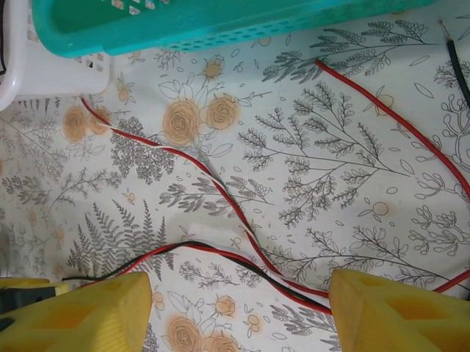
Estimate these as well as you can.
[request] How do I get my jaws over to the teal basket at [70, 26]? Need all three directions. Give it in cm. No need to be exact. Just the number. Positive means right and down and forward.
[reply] (-10, -8, +13)
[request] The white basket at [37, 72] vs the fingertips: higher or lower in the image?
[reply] higher
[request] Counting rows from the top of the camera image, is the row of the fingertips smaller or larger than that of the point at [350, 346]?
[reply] smaller
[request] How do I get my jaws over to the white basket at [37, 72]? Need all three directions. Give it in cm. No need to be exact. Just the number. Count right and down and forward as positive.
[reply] (-14, -5, +15)
